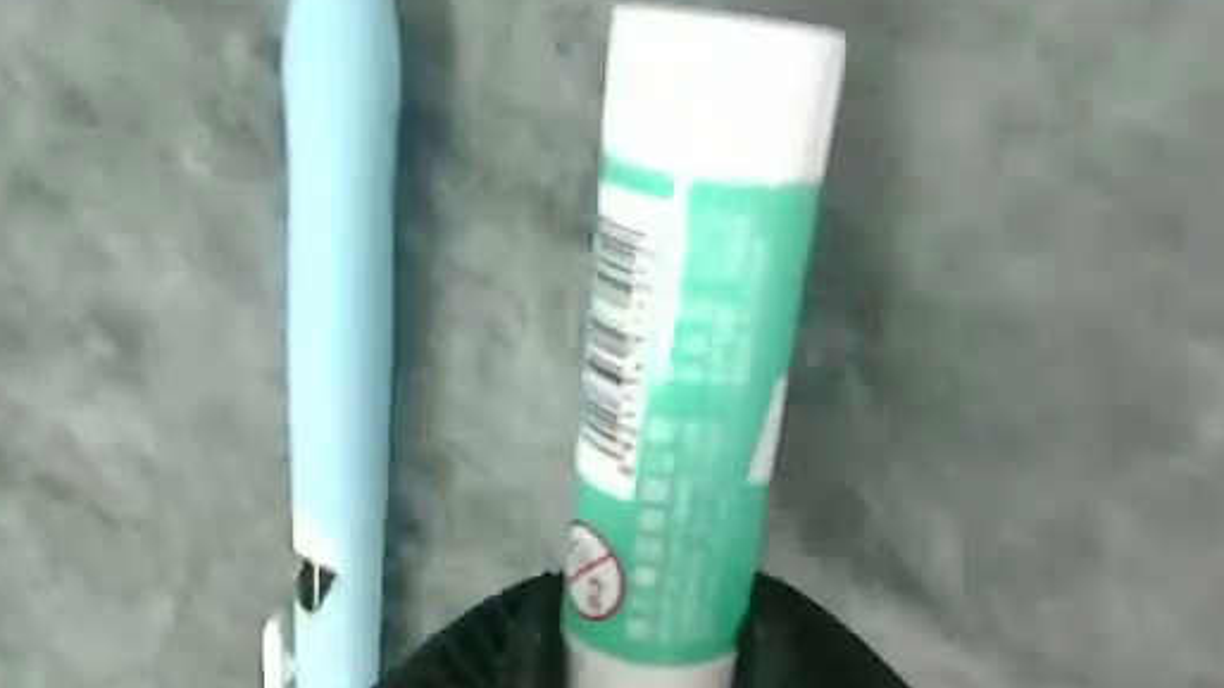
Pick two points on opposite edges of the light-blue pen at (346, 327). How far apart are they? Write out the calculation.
Physical size ≈ 1.2 cm
Edges: (287, 325), (394, 329)
Size in the image = √((394 - 287)² + (329 - 325)²) = 107 px
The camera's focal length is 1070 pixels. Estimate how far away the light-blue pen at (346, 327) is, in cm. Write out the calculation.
Depth = focal length × physical size / size in the image = 1070 × 1.2 / 107 = 12.0 cm
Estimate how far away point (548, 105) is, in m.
0.11
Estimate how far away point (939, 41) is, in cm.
10.9
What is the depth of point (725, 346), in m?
0.10
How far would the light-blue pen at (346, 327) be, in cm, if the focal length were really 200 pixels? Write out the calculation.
Depth = focal length × physical size / size in the image = 200 × 1.2 / 107 = 2.2 cm
